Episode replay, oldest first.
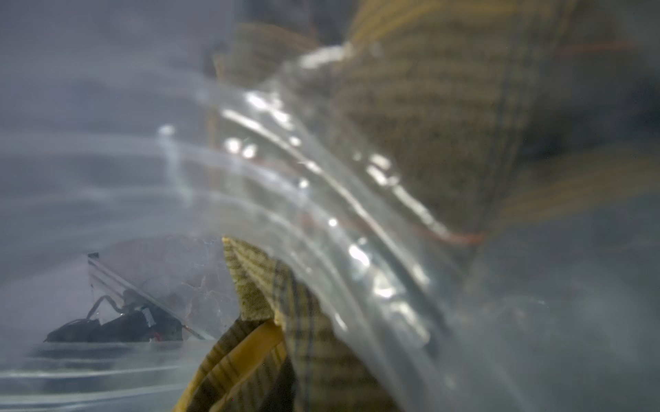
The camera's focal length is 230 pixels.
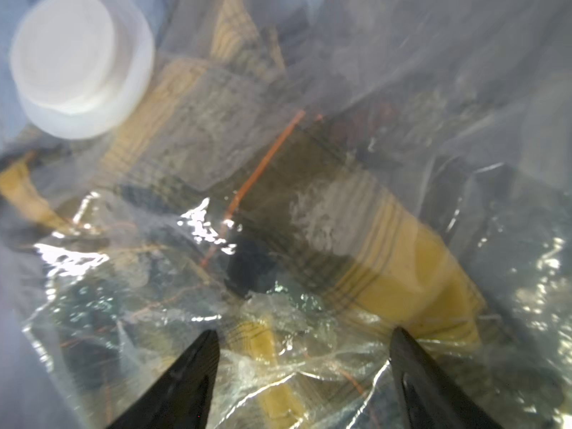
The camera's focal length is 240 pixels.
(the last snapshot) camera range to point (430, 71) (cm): 9.7
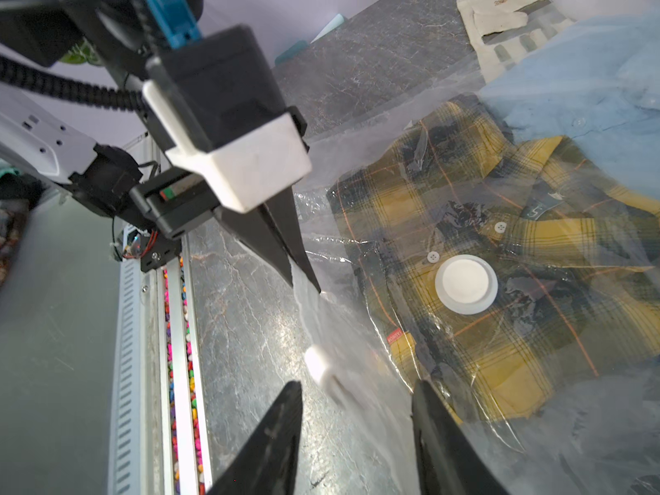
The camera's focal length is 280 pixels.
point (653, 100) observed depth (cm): 24.4
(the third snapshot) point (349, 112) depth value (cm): 48.0
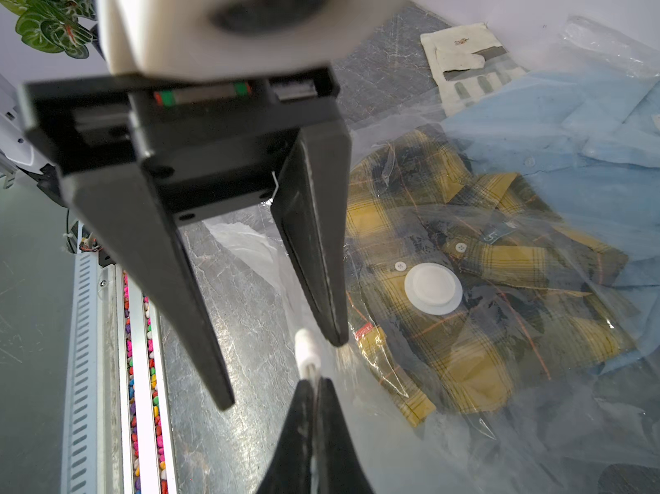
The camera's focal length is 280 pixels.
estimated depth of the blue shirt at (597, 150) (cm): 34.2
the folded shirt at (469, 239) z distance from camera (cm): 34.3
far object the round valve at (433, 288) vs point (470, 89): point (470, 89)
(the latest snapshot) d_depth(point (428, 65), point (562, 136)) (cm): 17.5
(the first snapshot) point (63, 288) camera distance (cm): 53.8
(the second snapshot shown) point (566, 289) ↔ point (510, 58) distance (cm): 8.5
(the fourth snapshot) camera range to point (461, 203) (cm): 37.4
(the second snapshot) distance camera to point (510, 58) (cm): 8.4
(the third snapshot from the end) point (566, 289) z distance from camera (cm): 8.7
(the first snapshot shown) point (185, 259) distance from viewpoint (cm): 35.7
